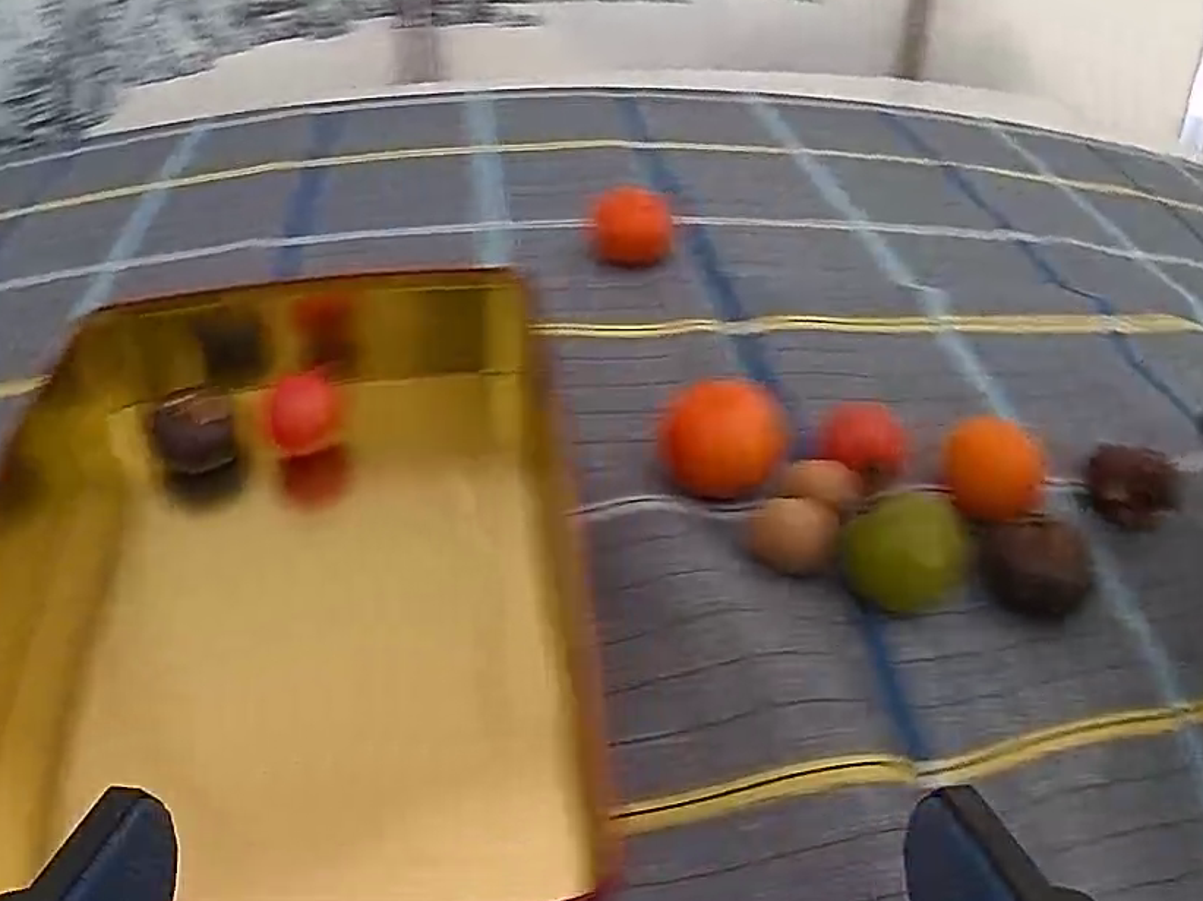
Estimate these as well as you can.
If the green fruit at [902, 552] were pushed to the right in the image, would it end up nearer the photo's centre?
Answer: no
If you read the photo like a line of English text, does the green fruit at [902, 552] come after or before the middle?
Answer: after
